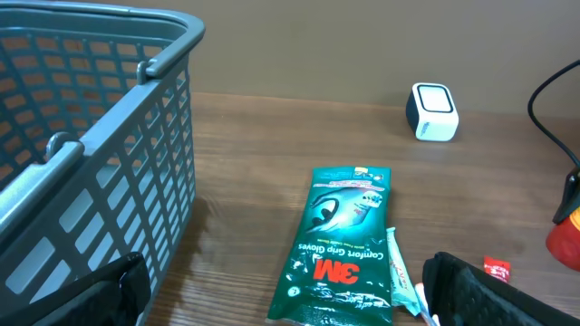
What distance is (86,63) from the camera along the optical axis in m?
0.401

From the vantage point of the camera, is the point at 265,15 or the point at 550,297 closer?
the point at 550,297

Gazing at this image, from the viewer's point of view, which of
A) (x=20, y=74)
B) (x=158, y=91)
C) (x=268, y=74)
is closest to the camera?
(x=158, y=91)

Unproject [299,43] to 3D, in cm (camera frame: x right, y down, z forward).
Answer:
(1.9, -28.1, 68.1)

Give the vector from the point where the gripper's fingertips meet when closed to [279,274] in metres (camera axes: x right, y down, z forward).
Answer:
(-0.015, 0.117, 0.303)

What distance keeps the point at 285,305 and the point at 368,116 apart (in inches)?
20.29

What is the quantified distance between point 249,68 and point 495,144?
604mm

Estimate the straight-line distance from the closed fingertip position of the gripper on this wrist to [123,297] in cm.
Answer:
4.8

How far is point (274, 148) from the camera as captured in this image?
60.7 cm

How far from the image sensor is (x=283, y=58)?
2.318 ft

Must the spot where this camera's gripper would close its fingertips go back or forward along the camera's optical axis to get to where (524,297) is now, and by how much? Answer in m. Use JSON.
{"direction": "back", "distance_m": 0.030}

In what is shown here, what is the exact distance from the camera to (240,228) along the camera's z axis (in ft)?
1.482

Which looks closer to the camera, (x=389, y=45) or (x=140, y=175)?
(x=140, y=175)

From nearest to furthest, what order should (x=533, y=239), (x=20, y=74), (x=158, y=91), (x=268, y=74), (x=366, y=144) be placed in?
(x=158, y=91)
(x=20, y=74)
(x=533, y=239)
(x=366, y=144)
(x=268, y=74)

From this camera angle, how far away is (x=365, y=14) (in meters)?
0.636

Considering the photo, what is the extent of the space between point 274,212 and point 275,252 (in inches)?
2.91

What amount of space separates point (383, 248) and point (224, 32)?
574 millimetres

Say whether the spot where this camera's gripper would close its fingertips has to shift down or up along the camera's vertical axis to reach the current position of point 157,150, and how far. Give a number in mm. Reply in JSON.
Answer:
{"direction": "up", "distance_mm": 46}

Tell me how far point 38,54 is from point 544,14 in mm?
907

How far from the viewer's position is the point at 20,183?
135 millimetres

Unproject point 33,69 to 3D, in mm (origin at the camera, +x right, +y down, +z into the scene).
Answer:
(-333, -123, 376)

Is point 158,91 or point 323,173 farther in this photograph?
point 323,173

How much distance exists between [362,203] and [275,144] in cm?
24.3

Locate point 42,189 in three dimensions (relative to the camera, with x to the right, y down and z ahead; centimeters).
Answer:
(-11.6, 1.2, 13.6)

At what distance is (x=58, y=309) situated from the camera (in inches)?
2.39

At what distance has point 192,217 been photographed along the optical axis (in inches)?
18.14

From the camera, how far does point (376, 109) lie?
2.480 ft
